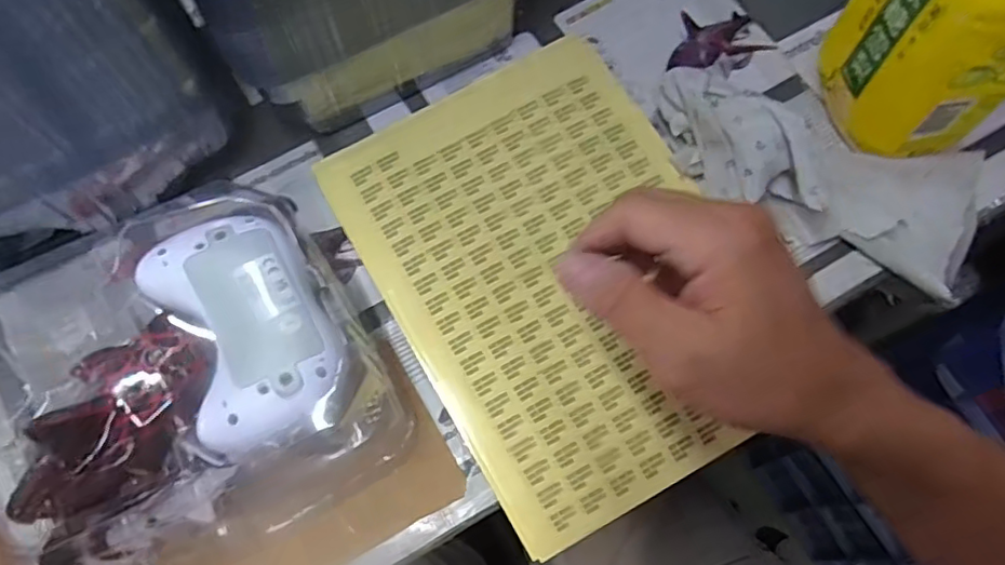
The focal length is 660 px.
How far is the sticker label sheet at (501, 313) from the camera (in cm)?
41.4
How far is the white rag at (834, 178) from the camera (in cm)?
39.8
